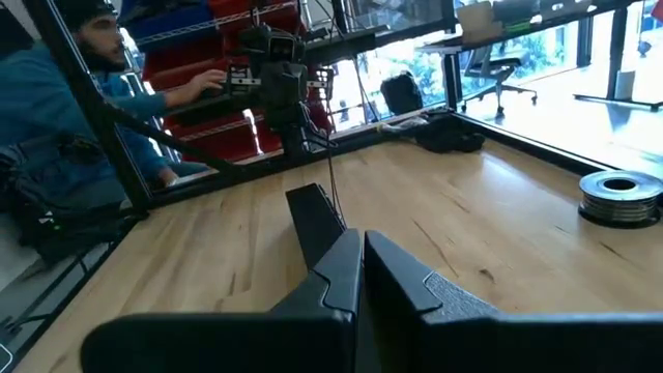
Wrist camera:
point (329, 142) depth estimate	75 cm.
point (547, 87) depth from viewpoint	309 cm.
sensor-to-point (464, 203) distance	44 cm.
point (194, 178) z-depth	77 cm.
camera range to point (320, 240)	34 cm.
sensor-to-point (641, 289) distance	27 cm.
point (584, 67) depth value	291 cm.
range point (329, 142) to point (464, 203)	38 cm.
